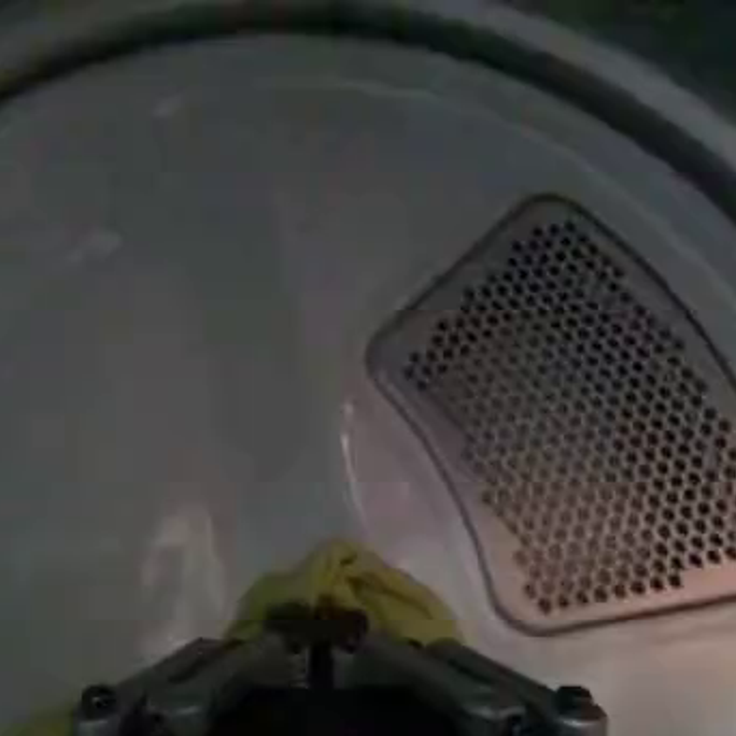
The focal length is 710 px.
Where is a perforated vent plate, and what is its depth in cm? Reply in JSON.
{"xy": [584, 422], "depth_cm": 38.3}
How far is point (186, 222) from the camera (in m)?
0.402
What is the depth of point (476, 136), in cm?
40.9
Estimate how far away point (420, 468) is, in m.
0.392
